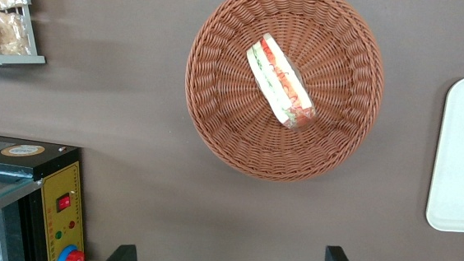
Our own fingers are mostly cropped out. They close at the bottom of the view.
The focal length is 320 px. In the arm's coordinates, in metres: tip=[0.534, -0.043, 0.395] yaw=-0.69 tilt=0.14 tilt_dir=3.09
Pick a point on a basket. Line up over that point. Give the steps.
Basket: pixel (317, 29)
Going straight down, the gripper lands at: (274, 122)
Offset right in the picture ≈ 0.065 m
Offset up in the picture ≈ 0.146 m
Picture right, in the arm's axes = (cos(yaw), sin(yaw)) = (cos(-0.69), sin(-0.69)) = (0.771, -0.637)
Picture up, in the arm's axes = (-sin(yaw), cos(yaw)) = (0.637, 0.771)
Move = offset right · picture right + offset up · picture up = 0.065 · (0.771, -0.637) + 0.146 · (0.637, 0.771) = (0.143, 0.071) m
New position = tip + move = (0.534, -0.043) + (0.143, 0.071) = (0.677, 0.028) m
Distance to move = √(0.143² + 0.071²) = 0.160 m
Lined up before the move (within 0.02 m)? 0.160 ≥ 0.02, so no
